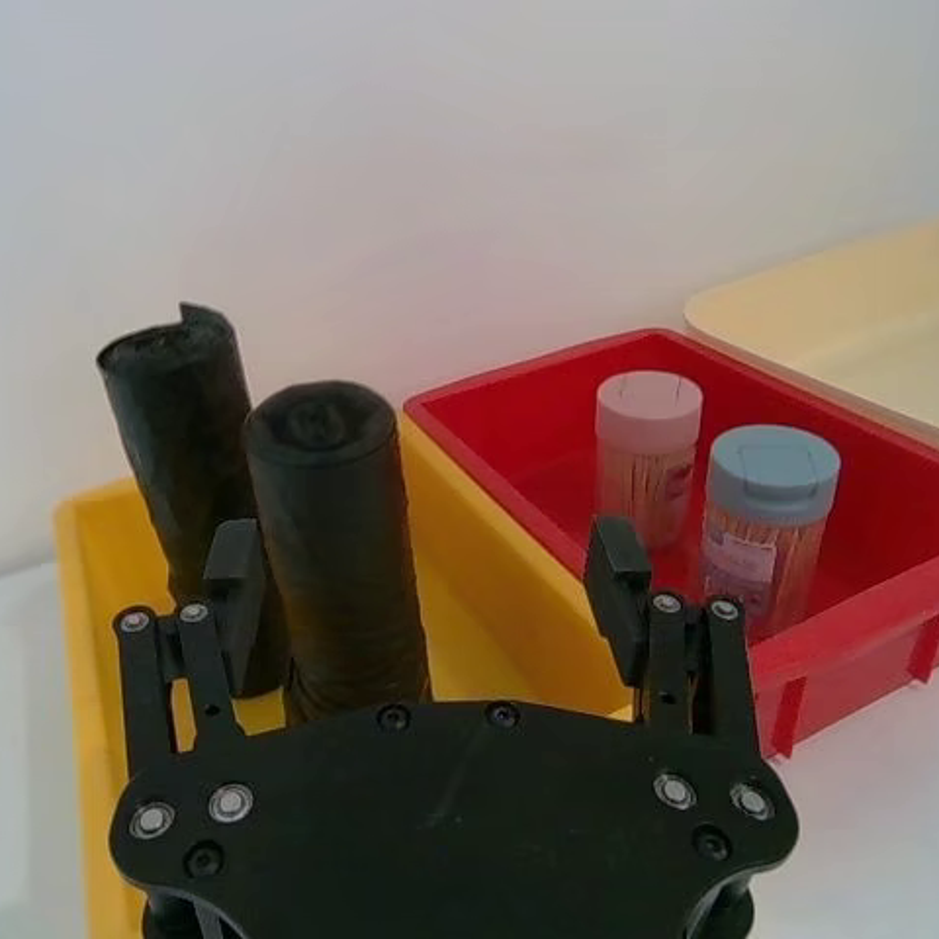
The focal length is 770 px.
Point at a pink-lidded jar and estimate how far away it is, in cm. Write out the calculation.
Location: (650, 460)
Edge pixels: (597, 455), (692, 467)
Span in the image = sqrt((692 - 597)**2 + (467 - 455)**2) = 96 px
Physical span ~ 4.8 cm
Distance = focal length * physical span / span in the image = 770 * 4.8 / 96 = 38.5 cm
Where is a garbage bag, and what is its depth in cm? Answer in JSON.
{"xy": [335, 531], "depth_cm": 21.9}
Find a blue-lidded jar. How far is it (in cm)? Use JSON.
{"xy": [769, 517], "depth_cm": 32.0}
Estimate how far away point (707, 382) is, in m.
0.442
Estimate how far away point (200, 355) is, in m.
0.285
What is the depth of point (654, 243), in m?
0.519
